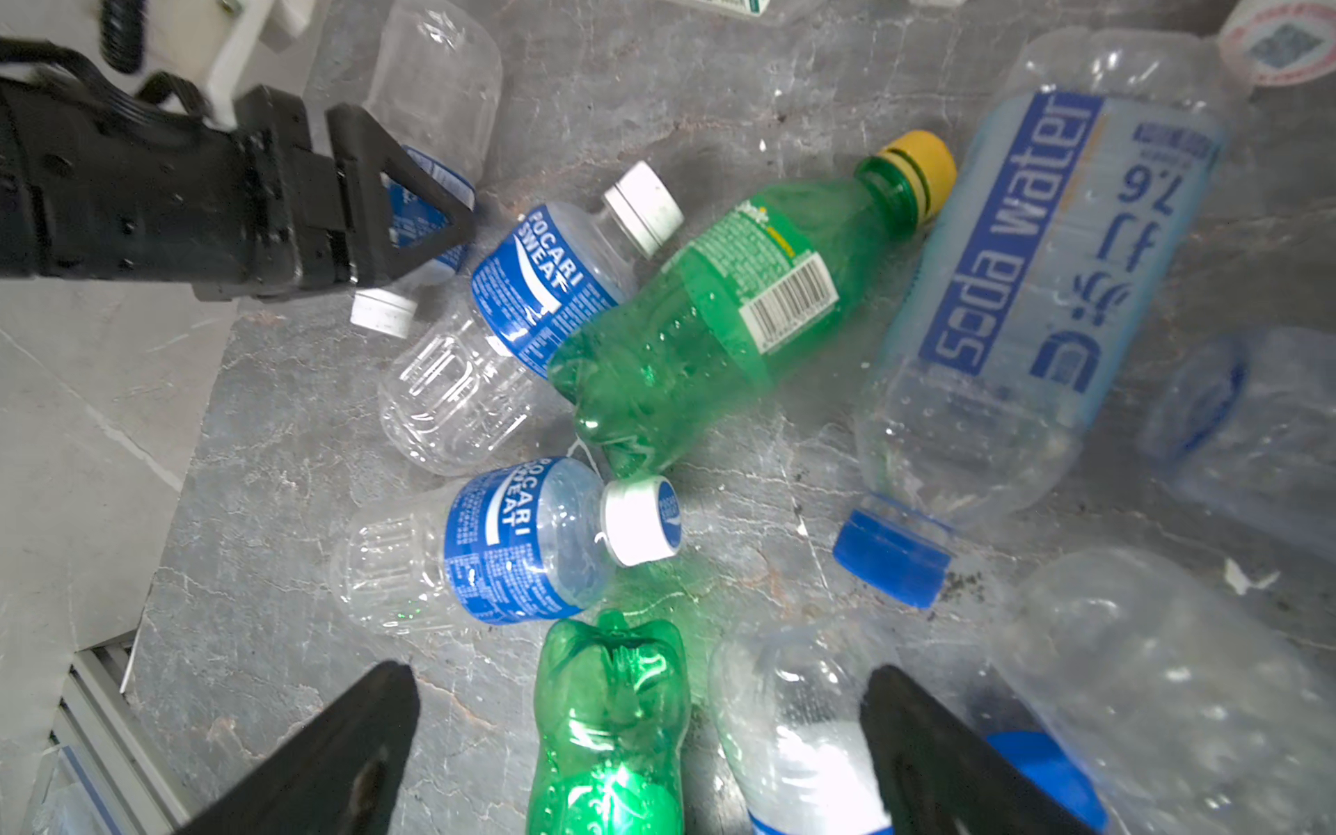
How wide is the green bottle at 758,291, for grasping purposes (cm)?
5.4 cm
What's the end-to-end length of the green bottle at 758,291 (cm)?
16.1 cm
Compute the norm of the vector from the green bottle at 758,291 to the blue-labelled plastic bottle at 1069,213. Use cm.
8.2 cm
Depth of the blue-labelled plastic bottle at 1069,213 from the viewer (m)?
0.124 m
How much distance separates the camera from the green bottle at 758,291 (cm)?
15.5 cm
